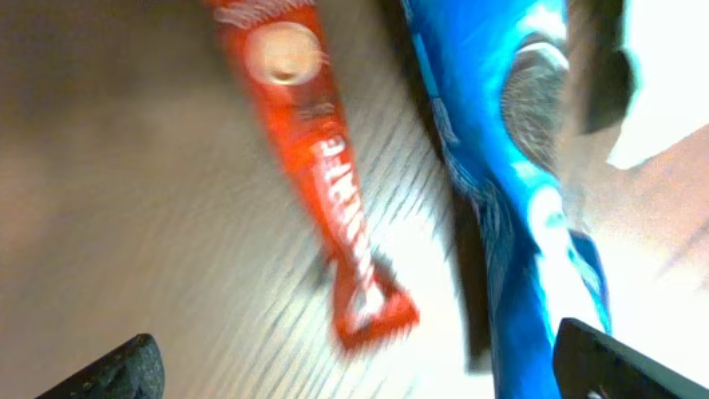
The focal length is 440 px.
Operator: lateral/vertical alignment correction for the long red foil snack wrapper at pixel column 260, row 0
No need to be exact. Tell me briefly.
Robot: The move is 1 inch to the left and 3 inches up.
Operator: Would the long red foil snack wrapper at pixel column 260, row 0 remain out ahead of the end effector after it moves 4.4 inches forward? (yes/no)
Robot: no
